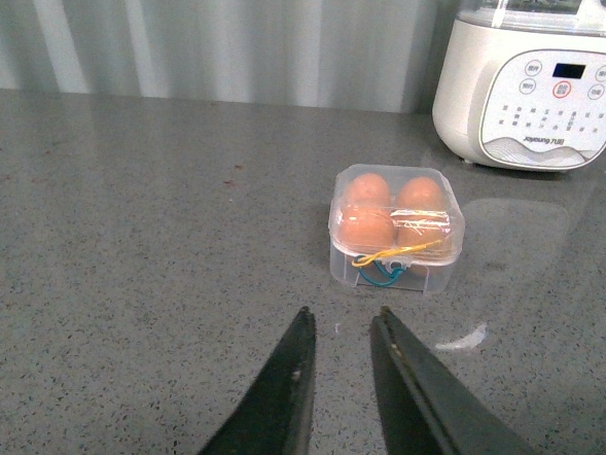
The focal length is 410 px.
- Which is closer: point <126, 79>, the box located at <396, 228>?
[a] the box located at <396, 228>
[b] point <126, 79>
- [a] the box located at <396, 228>
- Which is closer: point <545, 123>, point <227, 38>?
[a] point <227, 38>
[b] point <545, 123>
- [b] point <545, 123>
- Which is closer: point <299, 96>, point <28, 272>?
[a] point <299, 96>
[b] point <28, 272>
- [b] point <28, 272>
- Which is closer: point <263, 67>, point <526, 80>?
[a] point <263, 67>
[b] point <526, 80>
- [b] point <526, 80>
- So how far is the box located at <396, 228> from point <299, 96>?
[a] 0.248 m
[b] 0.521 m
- [b] 0.521 m
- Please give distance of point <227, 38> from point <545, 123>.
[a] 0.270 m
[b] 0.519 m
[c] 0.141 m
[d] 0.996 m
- [b] 0.519 m
